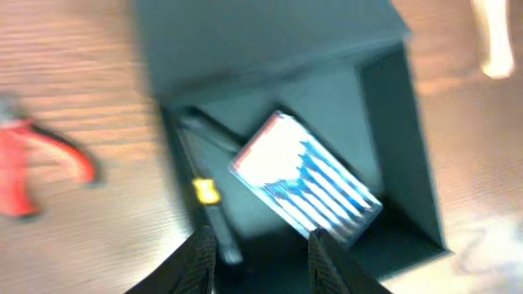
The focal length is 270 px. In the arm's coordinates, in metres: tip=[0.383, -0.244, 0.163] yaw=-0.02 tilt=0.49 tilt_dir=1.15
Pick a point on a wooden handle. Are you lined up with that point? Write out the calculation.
Wooden handle: at (491, 28)
Spot straight below the gripper: (227, 179)
Offset right in the picture ~ 0.311 m
Offset up in the picture ~ 0.176 m
Picture right, in the arm's axes = (cos(yaw), sin(yaw)) = (cos(-0.02), sin(-0.02)) = (1.000, -0.020)
Picture up, in the arm's axes = (-sin(yaw), cos(yaw)) = (0.020, 1.000)
Move = offset right * picture right + offset up * picture up = 0.311 * (1.000, -0.020) + 0.176 * (0.020, 1.000) = (0.315, 0.170) m
New position = tip + move = (0.383, -0.244) + (0.315, 0.170) = (0.698, -0.074) m
Length of the move = sqrt(0.315**2 + 0.170**2) = 0.358 m
Lined up (within 0.02 m)? 0.358 >= 0.02, so no
